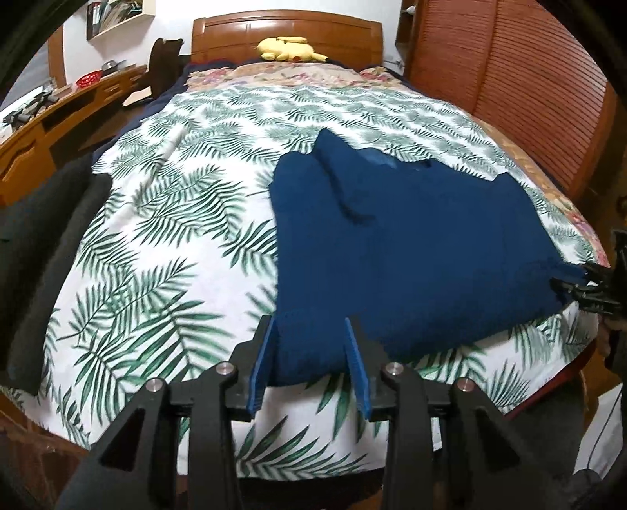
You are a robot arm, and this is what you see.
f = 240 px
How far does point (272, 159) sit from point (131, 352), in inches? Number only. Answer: 13.0
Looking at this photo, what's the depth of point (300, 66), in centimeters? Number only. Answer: 112.9
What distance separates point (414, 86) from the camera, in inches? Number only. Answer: 44.9
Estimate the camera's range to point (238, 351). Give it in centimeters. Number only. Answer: 8.6
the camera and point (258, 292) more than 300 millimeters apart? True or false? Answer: false
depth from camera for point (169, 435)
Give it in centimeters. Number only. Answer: 4.9
